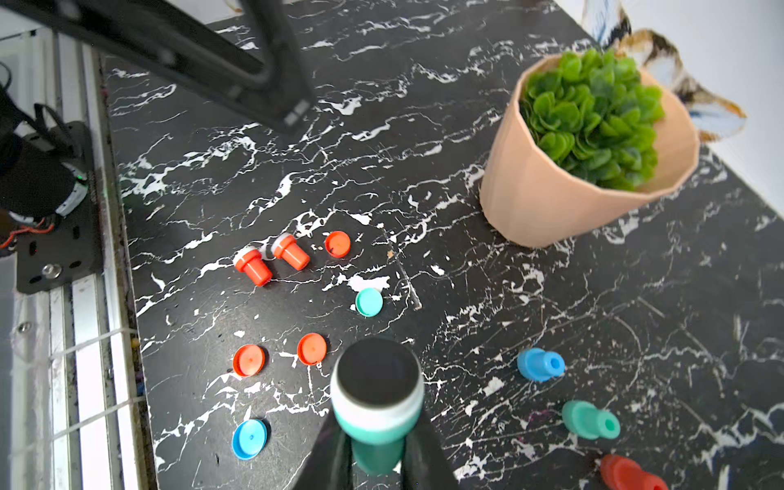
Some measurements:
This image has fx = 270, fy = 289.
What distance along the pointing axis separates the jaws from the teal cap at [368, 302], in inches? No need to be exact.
6 in
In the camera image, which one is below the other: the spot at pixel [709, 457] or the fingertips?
the spot at pixel [709, 457]
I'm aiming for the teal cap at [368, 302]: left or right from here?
left
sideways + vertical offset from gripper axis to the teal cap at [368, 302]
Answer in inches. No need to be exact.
1 in left / 3 in down
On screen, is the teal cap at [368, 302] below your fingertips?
no
